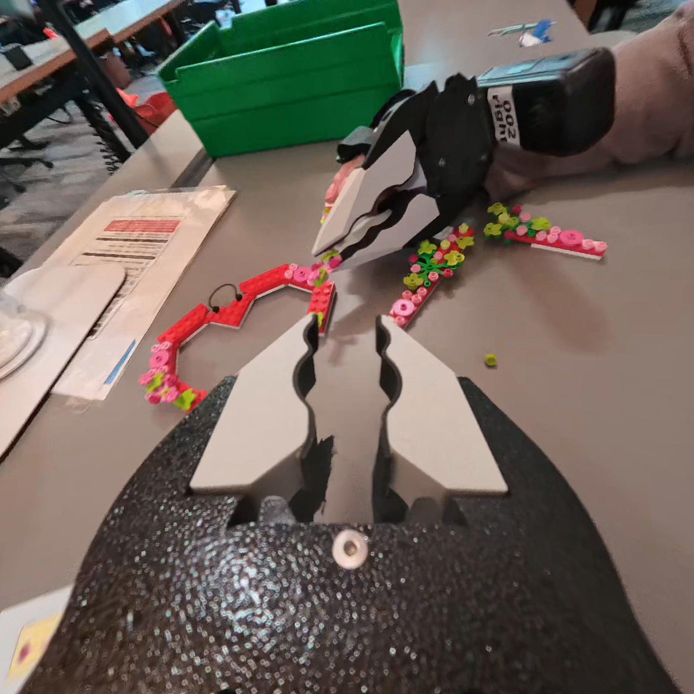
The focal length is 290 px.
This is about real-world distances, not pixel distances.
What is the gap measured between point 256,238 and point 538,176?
28.4 centimetres

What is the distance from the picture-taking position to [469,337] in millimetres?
211

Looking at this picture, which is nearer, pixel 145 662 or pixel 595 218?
pixel 145 662

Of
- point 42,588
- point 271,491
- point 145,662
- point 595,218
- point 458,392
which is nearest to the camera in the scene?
point 145,662

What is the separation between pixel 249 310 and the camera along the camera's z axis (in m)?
0.263

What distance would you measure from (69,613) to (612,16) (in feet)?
7.382

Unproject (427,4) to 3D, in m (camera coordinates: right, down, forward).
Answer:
(0.202, -0.856, 0.729)

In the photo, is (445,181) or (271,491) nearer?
(271,491)

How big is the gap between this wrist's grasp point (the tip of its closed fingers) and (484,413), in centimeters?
8.7

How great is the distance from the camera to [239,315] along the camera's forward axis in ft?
0.828

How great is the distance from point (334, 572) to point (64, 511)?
25.1 cm

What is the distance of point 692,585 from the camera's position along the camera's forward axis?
0.129 metres

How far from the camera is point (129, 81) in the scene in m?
3.675

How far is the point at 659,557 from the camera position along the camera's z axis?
0.444ft

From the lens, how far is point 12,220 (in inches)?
90.30

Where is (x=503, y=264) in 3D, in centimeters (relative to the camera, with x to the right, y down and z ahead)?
(12.9, -6.8, 24.0)

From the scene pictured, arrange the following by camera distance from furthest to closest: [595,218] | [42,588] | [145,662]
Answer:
1. [595,218]
2. [42,588]
3. [145,662]

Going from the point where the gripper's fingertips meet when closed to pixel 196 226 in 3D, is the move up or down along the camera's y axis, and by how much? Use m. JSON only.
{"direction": "up", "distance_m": 0.128}

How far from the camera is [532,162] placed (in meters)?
0.259

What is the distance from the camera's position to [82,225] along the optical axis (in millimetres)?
399

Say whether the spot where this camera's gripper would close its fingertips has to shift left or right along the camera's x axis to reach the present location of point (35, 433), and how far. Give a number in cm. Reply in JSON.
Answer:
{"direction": "left", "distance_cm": 25.0}

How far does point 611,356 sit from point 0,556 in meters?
0.411

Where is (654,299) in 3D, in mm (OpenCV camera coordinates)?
(212, -33, 201)

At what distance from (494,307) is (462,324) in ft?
0.094

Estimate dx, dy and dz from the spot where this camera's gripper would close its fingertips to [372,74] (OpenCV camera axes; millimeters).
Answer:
(29, -293, 178)

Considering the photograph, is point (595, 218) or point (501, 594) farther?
point (595, 218)

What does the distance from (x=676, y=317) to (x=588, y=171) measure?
16.8 cm
